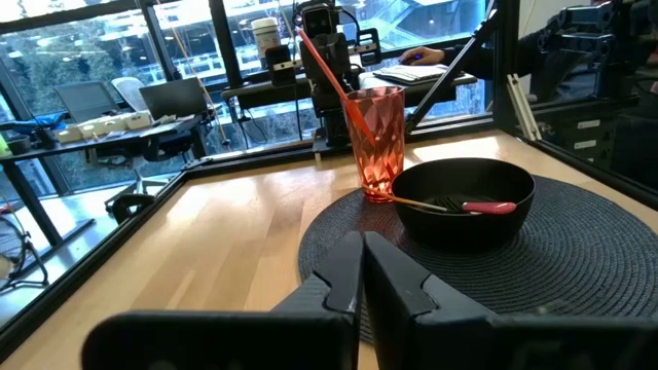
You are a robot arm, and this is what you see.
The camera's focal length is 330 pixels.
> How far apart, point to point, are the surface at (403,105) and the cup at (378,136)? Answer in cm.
6.0
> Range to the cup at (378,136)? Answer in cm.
47.5
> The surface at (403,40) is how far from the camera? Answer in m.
3.107
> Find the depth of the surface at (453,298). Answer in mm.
63
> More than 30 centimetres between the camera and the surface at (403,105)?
yes
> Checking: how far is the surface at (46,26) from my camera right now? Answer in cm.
303.7
